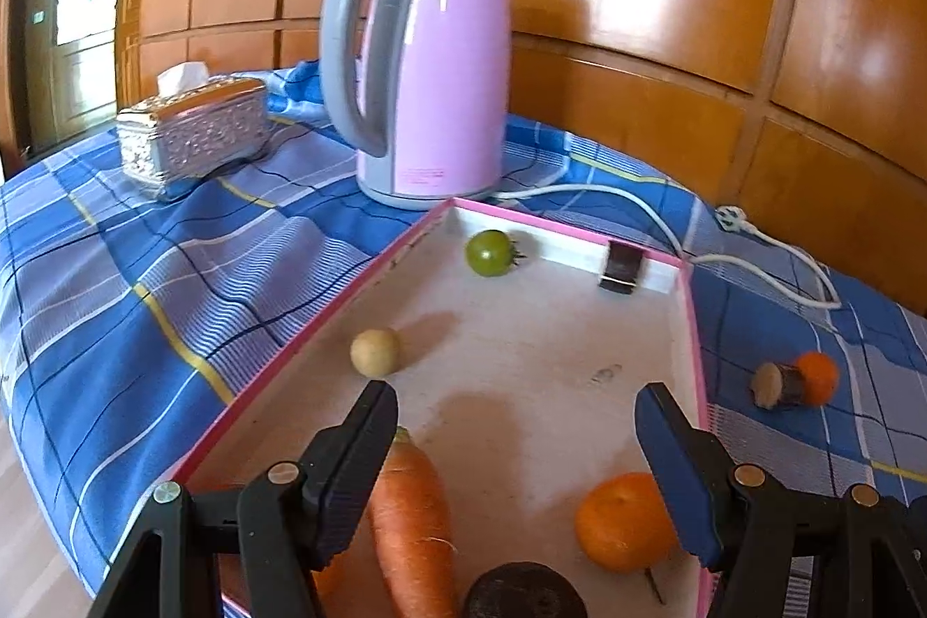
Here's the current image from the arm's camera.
Which has the narrower real-world width, the pink kettle or the green fruit at (489, 254)?
Answer: the green fruit
If the green fruit at (489, 254) were slid to the pink kettle, which way would it move in the image, down or up?
Answer: up
To reach the pink kettle, which vertical direction in the picture must the yellowish fruit at (373, 352) travel?
Answer: up
